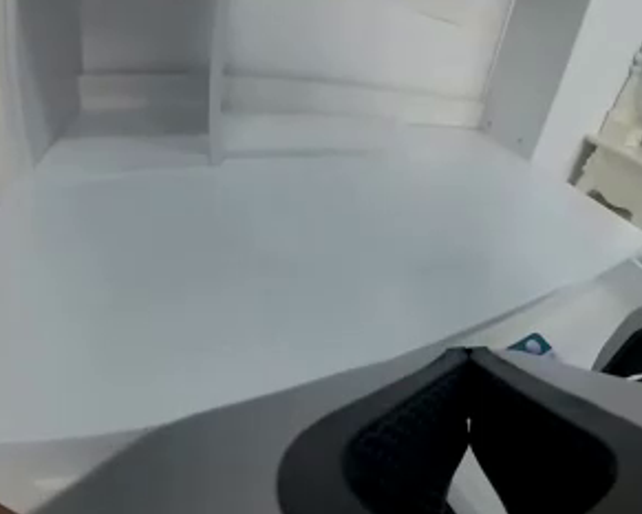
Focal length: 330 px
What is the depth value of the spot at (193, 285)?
approximately 331 millimetres
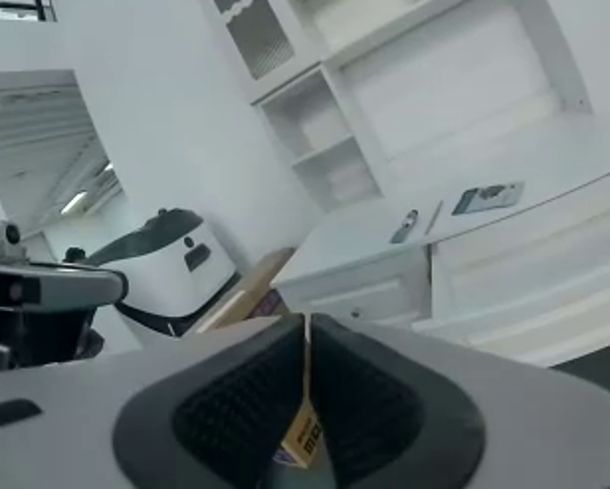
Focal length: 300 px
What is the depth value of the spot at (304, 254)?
approximately 893 millimetres
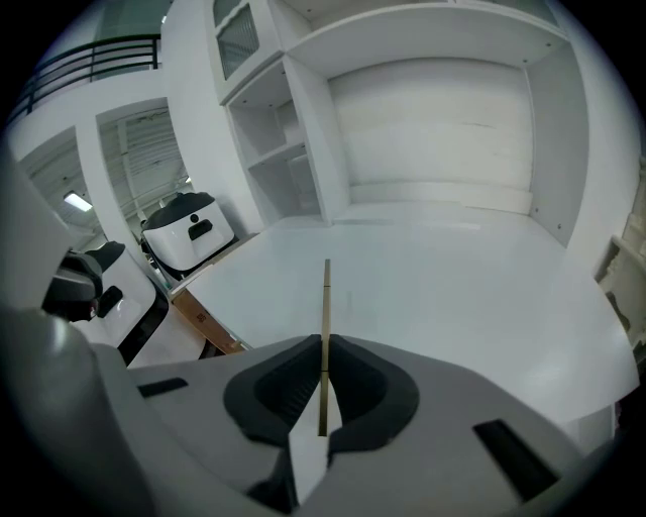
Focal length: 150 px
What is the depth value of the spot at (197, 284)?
approximately 351 millimetres
